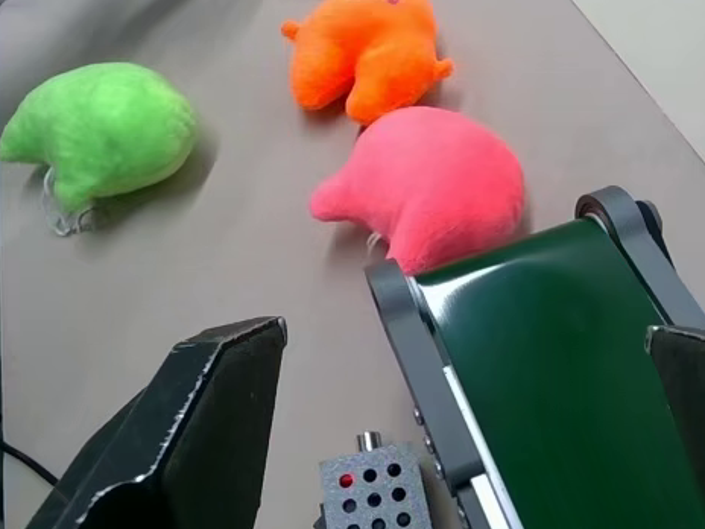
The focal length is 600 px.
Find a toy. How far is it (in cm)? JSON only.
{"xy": [366, 41], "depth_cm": 34.8}
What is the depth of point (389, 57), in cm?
34.3
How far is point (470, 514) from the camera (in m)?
0.192
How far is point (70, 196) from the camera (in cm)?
31.4
